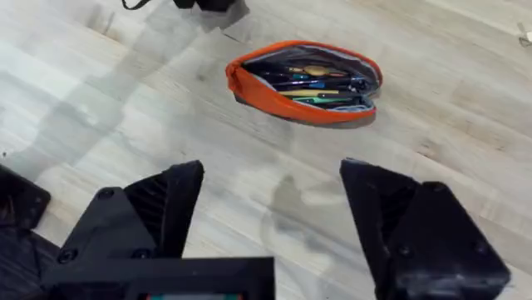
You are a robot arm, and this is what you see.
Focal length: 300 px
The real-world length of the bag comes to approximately 0.237 meters.
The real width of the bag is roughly 0.115 meters.
